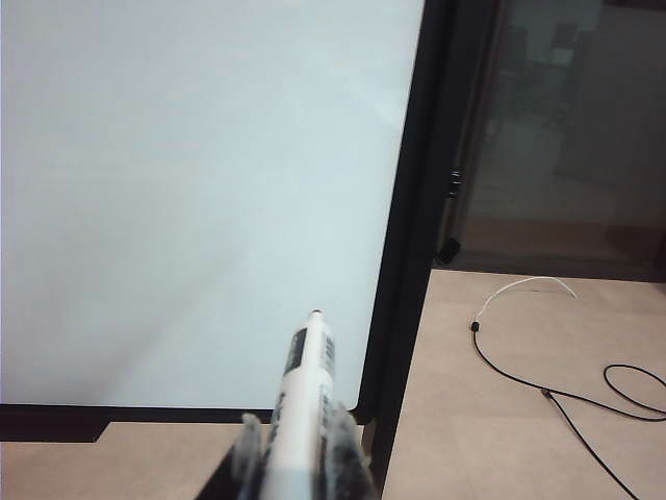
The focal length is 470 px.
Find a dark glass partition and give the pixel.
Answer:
(567,125)

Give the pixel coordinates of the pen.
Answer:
(304, 392)

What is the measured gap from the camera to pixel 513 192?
2230 mm

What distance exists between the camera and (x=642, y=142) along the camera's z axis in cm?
212.5

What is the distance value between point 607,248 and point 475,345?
1.060 m

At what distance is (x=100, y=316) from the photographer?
0.370 meters

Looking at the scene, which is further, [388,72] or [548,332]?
[548,332]

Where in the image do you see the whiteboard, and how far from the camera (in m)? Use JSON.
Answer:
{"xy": [187, 199], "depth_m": 0.334}

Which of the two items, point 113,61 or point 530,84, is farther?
point 530,84

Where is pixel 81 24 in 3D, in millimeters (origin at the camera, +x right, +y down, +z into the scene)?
(-153, -133, 281)

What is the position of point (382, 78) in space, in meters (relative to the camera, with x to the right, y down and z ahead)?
(0.028, -0.111, 0.309)

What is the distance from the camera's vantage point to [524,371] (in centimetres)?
170.1

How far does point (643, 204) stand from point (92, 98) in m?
2.544

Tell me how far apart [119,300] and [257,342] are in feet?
0.366

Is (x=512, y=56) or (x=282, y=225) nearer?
(x=282, y=225)

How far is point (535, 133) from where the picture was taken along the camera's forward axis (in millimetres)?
2103

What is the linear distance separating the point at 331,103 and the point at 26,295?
0.268 m

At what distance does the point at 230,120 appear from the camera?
313mm

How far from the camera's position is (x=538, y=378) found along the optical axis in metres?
1.669

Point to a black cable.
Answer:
(577, 431)

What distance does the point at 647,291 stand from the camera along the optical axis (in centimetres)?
236.5
